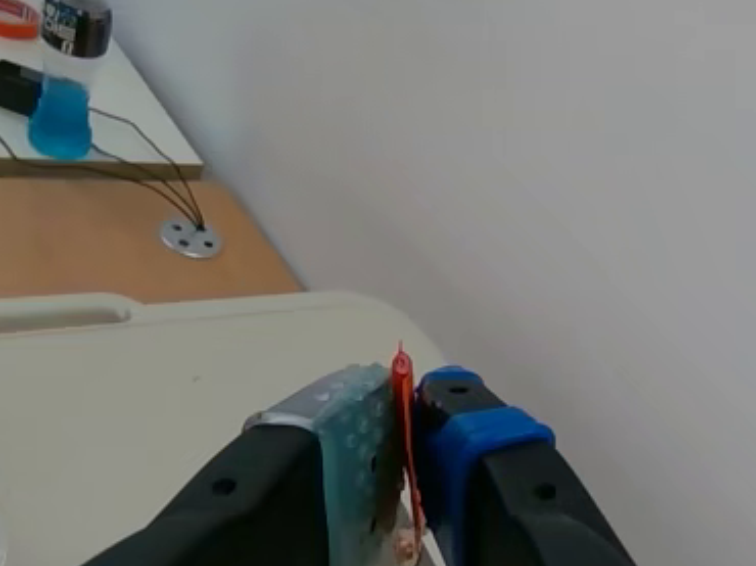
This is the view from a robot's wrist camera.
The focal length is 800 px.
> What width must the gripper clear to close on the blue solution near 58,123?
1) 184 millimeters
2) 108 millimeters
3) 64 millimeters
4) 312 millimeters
3)
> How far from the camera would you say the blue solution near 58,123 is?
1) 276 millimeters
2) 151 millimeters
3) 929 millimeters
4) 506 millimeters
3)
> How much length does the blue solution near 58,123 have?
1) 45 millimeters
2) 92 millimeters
2)
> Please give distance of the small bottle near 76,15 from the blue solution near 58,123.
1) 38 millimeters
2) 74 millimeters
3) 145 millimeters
3)
